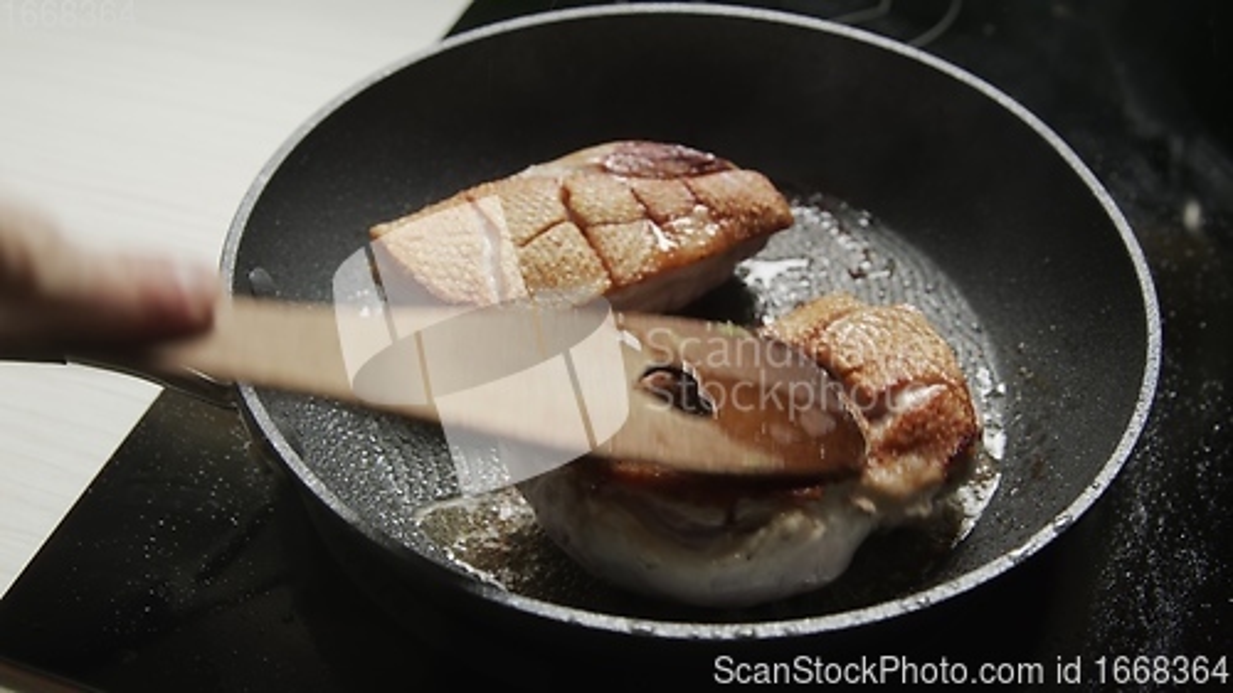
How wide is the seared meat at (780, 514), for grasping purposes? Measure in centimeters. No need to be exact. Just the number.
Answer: 7
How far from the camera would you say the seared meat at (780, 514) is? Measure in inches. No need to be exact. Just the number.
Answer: 21
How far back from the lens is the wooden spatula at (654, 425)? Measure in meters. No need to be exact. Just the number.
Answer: 0.53
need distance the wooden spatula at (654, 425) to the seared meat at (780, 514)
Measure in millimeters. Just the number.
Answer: 45
